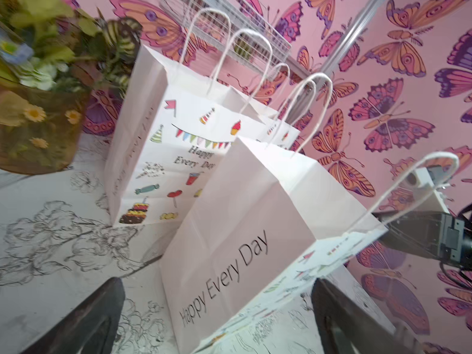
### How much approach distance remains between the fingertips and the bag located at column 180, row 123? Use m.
About 0.220 metres, forward only.

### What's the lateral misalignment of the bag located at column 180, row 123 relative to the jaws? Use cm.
5.6 centimetres left, more or less.

